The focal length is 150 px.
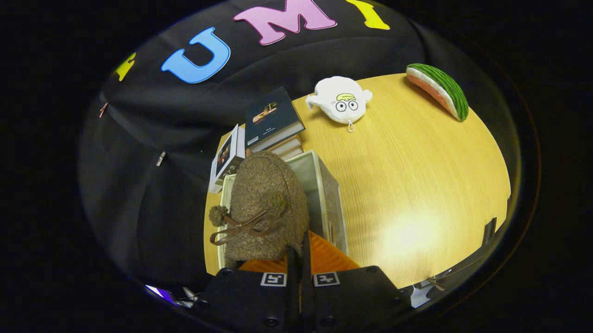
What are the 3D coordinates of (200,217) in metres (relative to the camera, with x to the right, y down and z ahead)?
(-0.658, 0.339, 0.805)

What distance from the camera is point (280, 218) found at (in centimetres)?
12.0

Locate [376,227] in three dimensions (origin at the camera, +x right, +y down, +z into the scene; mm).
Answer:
(164, 136, 280)

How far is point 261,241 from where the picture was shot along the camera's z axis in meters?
0.11

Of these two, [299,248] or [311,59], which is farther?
[311,59]

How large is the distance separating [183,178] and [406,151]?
1.17m

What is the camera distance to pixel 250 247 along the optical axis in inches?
4.04

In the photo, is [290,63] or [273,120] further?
[290,63]

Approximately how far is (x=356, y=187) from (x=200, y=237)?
3.172ft

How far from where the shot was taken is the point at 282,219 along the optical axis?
0.393 feet

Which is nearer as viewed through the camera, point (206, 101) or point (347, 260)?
point (347, 260)

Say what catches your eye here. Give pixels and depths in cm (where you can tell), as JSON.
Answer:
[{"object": "wooden table", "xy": [417, 185], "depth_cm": 27.4}, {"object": "brown fuzzy shoe", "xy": [266, 203]}, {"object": "white plush toy", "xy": [340, 99], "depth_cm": 36.0}, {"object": "storage box", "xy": [330, 194]}, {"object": "watermelon-slice plush", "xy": [440, 90]}]

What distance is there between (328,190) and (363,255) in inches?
8.03

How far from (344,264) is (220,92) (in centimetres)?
82.0

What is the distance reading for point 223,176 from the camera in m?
0.48

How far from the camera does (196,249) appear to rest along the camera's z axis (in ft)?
2.16

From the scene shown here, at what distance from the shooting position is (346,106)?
0.36 m

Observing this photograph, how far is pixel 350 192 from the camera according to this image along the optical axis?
0.34m
